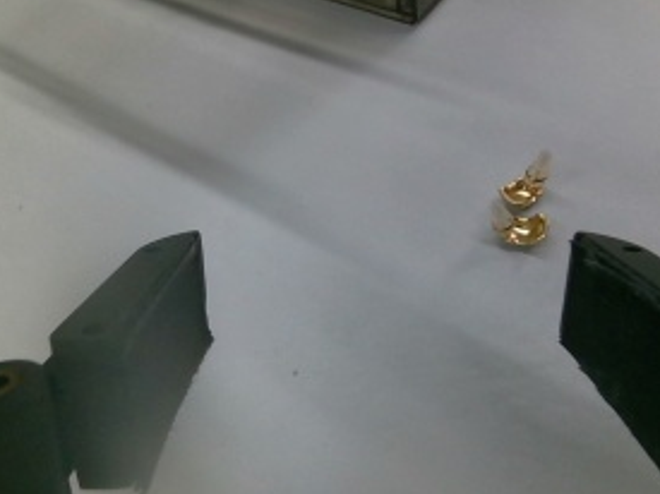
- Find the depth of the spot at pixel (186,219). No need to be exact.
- 7 inches
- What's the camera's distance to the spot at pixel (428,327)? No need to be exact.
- 6 inches
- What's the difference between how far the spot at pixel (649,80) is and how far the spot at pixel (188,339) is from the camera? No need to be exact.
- 3 inches
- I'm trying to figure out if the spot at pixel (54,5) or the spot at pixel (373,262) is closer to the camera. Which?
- the spot at pixel (373,262)
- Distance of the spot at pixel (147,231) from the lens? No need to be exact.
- 7 inches
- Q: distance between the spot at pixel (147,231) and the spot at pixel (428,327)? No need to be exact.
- 4 inches
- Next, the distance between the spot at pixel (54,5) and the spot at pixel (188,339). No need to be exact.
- 10 inches
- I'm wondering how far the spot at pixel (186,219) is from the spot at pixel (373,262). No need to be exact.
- 3 inches
